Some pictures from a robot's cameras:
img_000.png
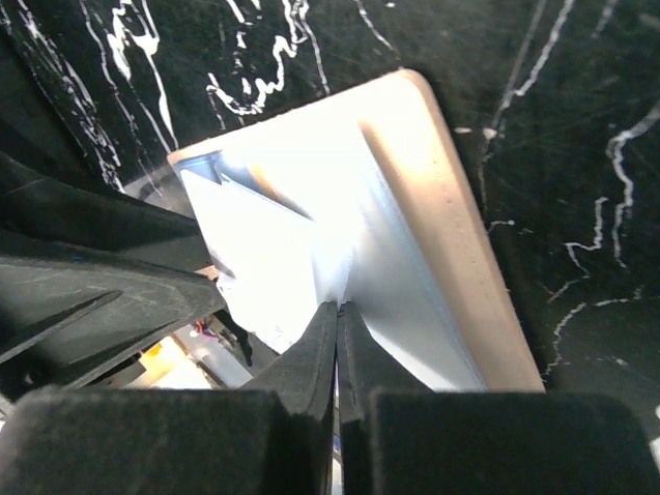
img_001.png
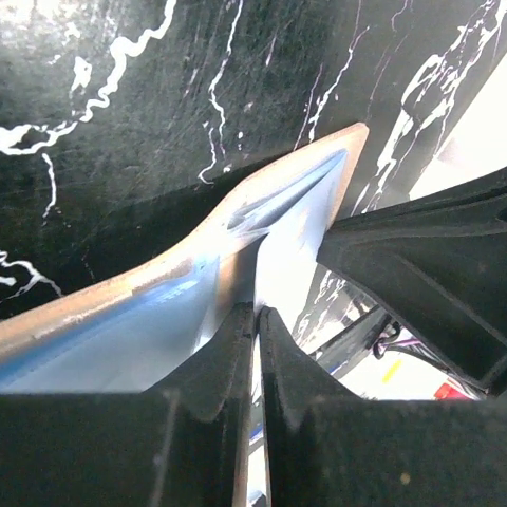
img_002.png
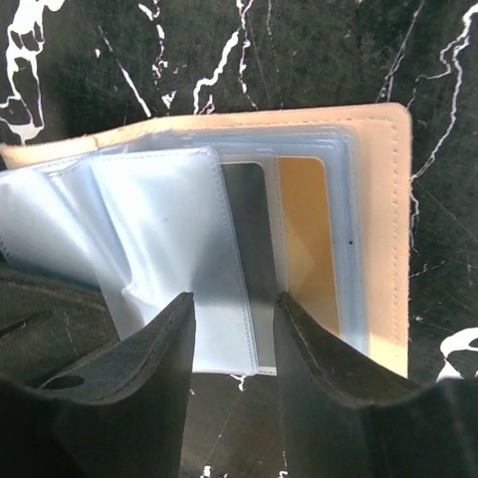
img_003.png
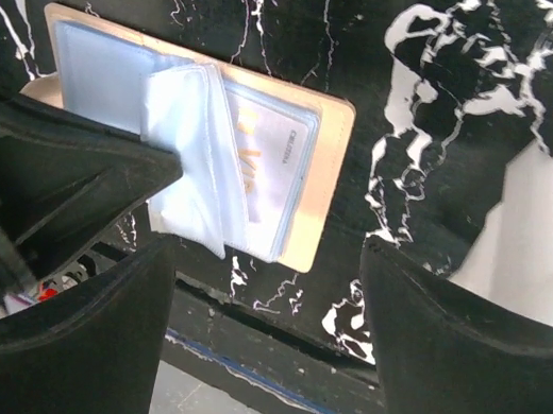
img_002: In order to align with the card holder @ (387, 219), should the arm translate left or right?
right
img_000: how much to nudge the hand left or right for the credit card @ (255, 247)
left: 1.1 in
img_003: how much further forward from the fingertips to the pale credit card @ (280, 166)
2.5 in
